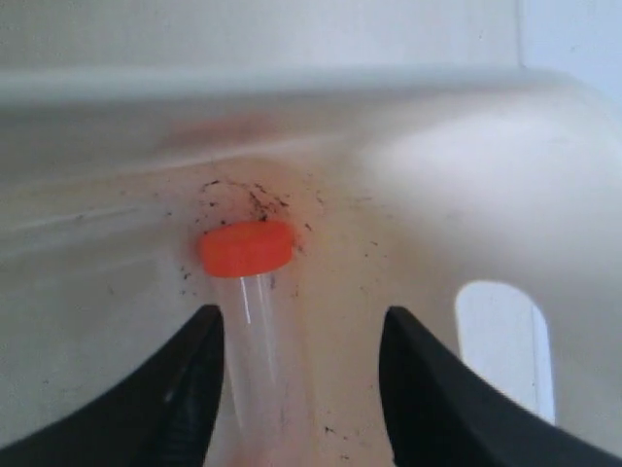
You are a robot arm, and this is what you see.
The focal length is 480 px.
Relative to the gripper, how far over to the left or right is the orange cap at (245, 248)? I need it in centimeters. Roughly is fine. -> I'd say 2 centimeters left.
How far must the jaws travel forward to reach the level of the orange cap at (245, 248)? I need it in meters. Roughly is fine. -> Looks like 0.06 meters.
